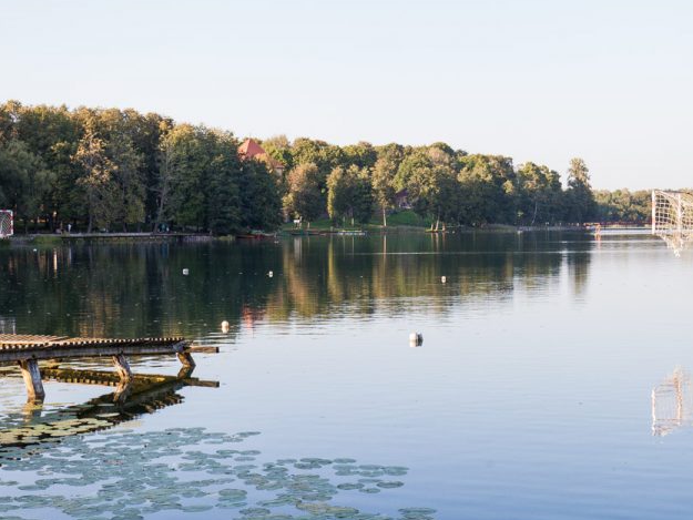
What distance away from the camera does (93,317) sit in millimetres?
46283

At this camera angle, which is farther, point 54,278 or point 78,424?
point 54,278

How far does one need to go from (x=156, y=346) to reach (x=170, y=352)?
98 cm

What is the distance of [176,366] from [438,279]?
43.2 metres

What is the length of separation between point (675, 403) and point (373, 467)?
1073 cm

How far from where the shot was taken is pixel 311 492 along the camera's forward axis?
17361 mm

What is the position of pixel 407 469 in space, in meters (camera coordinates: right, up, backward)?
(1.15, -3.95, -19.22)

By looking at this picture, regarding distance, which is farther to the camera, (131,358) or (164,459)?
(131,358)

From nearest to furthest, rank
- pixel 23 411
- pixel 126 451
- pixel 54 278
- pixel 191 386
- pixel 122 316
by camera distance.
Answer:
1. pixel 126 451
2. pixel 23 411
3. pixel 191 386
4. pixel 122 316
5. pixel 54 278

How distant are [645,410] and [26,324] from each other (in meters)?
28.5

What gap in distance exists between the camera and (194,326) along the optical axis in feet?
143

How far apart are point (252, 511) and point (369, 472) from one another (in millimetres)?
3308

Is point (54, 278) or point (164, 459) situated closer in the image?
point (164, 459)

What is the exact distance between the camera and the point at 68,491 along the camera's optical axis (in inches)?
684

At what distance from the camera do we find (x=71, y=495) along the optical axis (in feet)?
56.3

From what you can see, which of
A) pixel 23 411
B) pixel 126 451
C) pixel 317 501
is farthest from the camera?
pixel 23 411

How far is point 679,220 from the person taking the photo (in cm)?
4835

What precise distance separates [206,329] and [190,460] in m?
23.3

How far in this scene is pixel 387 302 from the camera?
56.2 metres

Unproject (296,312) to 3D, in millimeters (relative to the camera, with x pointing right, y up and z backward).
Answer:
(-2475, -2589, -50737)

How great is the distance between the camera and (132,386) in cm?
2876

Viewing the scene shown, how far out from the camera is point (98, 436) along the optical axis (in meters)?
22.2

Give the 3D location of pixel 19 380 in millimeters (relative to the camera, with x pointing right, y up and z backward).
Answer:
(-9592, -3547, -30129)
